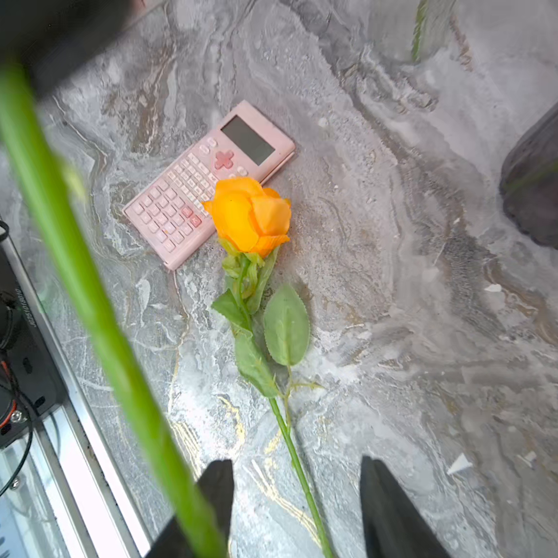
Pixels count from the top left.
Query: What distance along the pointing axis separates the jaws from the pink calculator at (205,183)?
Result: 25.9 centimeters
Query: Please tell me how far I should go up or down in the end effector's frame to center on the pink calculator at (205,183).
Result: 3.2 centimeters up
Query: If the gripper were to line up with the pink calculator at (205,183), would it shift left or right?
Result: left
